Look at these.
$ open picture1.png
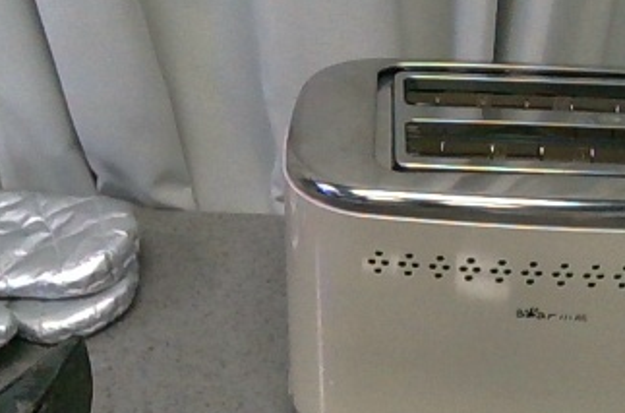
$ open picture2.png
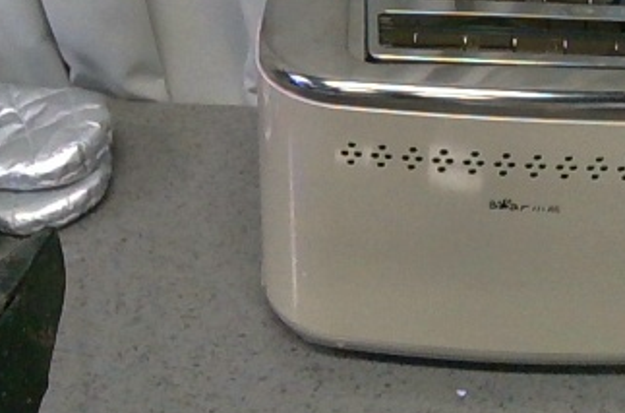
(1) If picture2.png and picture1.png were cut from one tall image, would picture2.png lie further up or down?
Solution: down
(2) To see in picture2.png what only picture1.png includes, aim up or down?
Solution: up
